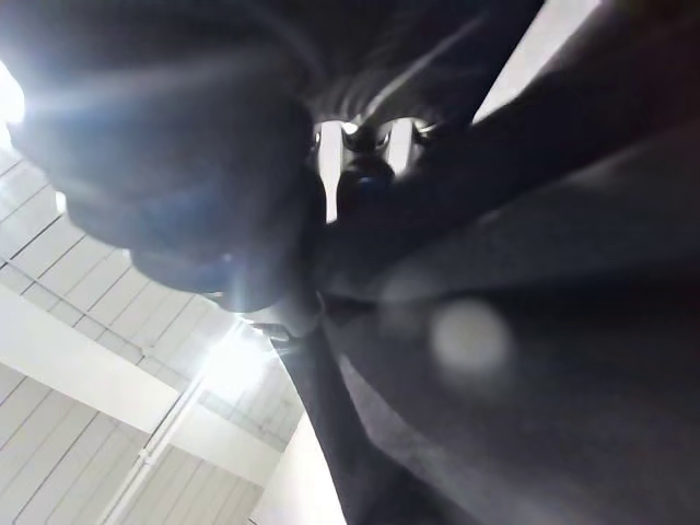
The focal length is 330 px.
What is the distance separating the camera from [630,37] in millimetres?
62

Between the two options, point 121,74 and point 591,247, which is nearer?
point 121,74

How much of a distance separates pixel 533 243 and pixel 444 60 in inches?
1.77

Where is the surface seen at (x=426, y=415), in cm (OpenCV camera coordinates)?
(1.9, 3.2, 7.6)

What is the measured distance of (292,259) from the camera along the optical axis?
7.5cm

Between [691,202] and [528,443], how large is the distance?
0.051 metres

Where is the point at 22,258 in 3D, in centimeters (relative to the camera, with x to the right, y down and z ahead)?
(-127.8, -6.6, 130.7)

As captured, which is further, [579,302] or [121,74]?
[579,302]

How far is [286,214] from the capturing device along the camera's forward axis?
6.4 centimetres

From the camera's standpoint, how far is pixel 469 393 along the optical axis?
2.76 inches

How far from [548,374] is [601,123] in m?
0.050

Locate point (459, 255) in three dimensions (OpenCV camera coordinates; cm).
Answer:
(2.7, -0.5, 7.6)

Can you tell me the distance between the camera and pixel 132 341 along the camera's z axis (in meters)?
1.532

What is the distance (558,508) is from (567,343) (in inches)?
1.20

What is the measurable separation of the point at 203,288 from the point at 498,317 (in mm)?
63

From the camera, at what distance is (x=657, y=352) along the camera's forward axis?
0.179 feet

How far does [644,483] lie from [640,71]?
7.3 cm

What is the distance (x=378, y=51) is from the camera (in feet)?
0.211

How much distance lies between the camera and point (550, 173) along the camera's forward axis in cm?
6.7

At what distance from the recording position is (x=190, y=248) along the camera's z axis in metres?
0.060
